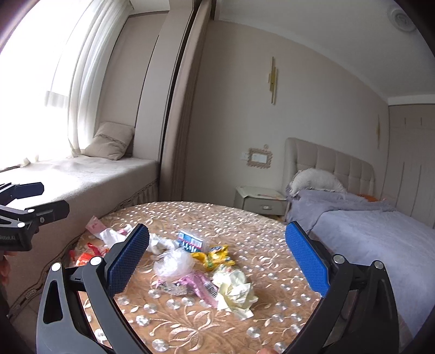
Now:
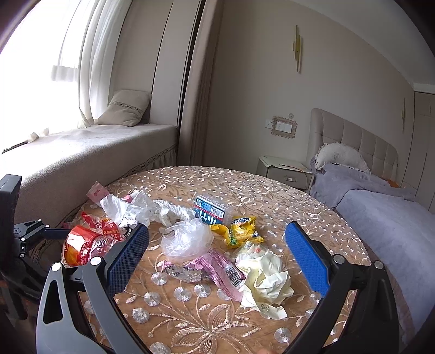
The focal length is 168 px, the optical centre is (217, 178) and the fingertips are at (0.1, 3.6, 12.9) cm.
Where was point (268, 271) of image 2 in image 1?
[235, 283]
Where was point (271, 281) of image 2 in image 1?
[237, 290]
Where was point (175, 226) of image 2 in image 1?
[164, 254]
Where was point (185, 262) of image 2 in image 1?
[173, 280]
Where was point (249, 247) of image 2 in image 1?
[223, 268]
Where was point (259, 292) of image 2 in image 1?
[230, 298]
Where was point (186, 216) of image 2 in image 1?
[171, 246]
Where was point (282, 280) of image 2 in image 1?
[246, 289]
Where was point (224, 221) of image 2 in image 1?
[203, 249]
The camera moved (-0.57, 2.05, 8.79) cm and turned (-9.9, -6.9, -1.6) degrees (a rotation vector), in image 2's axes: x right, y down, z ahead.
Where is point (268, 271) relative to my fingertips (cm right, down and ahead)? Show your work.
Match in image 1: (235, 283)
Lens distortion: too large to triangulate
Depth by eye ≈ 18.1 cm
Right of the camera ≈ 6.4 cm
Down from the camera ≈ 11.6 cm
From the fingertips = (right, down, depth) - fingertips = (6.4, 11.6, 18.1) - (0.1, 3.6, 12.9) = (6.3, 8.0, 5.2) cm
Would the fingertips close on that exact spot? no
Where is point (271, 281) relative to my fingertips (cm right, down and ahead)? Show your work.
Match in image 1: (237, 290)
Lens distortion: too large to triangulate
Depth by eye ≈ 16.6 cm
Right of the camera ≈ 6.5 cm
Down from the camera ≈ 12.3 cm
From the fingertips = (right, down, depth) - fingertips = (6.5, 12.3, 16.6) - (0.1, 3.6, 12.9) = (6.4, 8.7, 3.7) cm
Would the fingertips close on that exact spot? no
